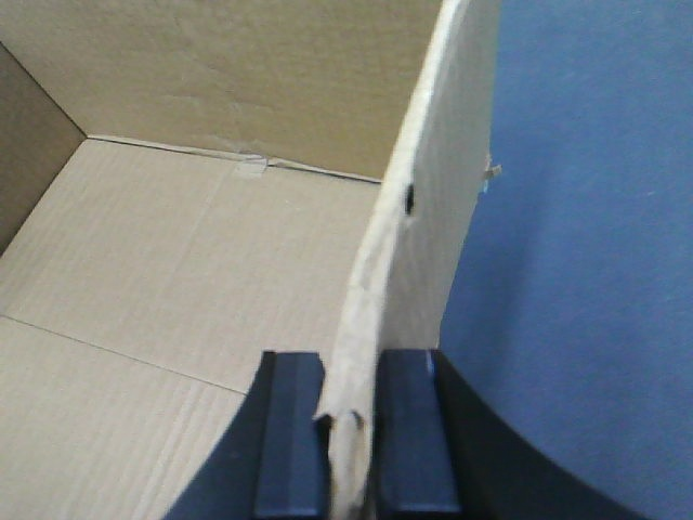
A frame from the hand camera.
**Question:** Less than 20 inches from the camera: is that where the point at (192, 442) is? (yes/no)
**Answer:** Yes.

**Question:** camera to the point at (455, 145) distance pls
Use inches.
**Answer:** 5.5 inches.

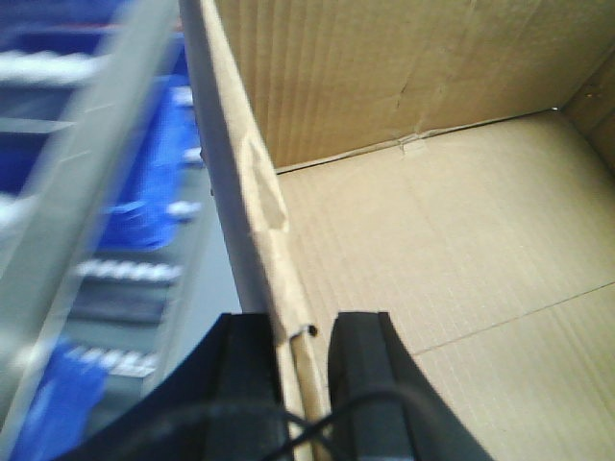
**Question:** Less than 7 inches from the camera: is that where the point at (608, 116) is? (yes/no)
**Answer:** No.

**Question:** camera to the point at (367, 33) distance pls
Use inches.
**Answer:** 10.1 inches.

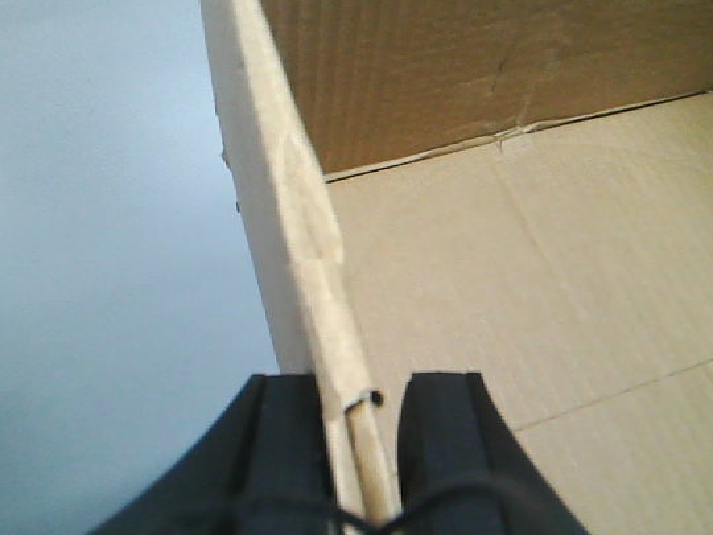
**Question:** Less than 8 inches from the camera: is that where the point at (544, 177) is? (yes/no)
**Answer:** No.

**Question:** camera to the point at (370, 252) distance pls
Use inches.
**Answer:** 12.7 inches.

